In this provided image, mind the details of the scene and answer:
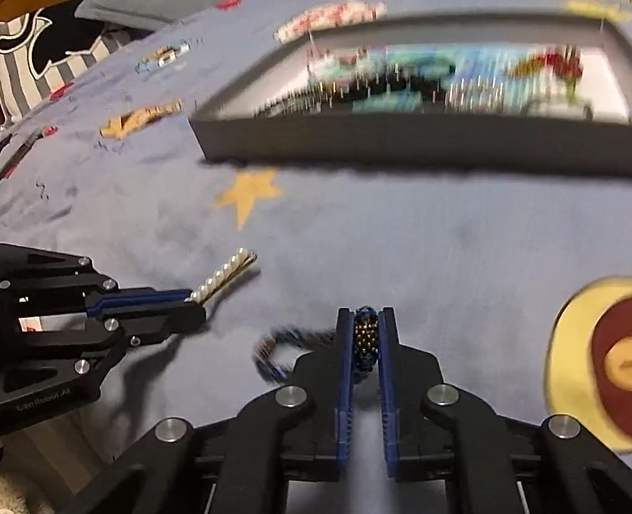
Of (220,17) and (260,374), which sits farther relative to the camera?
(220,17)

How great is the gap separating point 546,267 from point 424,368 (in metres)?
0.078

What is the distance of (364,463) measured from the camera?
0.406 ft

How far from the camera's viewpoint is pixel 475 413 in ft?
0.234

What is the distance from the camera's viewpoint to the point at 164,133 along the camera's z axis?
328mm

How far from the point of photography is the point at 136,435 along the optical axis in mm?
164

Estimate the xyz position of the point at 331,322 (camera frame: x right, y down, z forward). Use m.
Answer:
(0.007, 0.028, 0.164)

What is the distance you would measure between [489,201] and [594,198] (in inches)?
1.96

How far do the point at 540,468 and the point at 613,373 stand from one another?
0.223 ft

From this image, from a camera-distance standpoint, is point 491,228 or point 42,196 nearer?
point 491,228

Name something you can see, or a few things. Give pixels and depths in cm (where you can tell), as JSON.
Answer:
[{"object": "dark blue beaded bracelet", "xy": [365, 341]}, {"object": "tray", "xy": [430, 144], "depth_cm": 17.9}, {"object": "cartoon-print bedspread", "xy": [493, 244], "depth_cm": 14.7}]

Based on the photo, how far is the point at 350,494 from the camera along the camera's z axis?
118mm

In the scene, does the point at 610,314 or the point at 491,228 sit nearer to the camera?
the point at 610,314

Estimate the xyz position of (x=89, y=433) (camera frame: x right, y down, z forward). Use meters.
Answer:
(-0.127, 0.098, 0.170)

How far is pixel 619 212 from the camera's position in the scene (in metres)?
0.126

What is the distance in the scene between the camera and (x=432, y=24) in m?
0.288

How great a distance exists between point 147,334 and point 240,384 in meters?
0.049

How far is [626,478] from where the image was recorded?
0.147 ft
